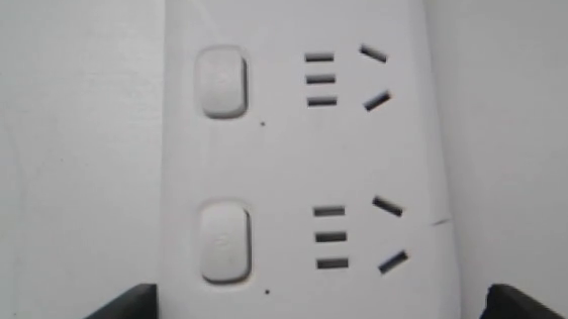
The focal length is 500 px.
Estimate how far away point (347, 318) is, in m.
0.110
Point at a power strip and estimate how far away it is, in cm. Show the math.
Pixel: (308, 271)
Endpoints: (163, 187), (446, 187)
Apparent span = 446 − 163 = 283 px
Real span ≈ 6.8 cm
Distance from the camera = focal length × real span / apparent span = 500 × 6.8 / 283 = 12.0 cm
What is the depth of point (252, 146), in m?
0.121
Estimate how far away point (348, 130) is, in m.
0.123
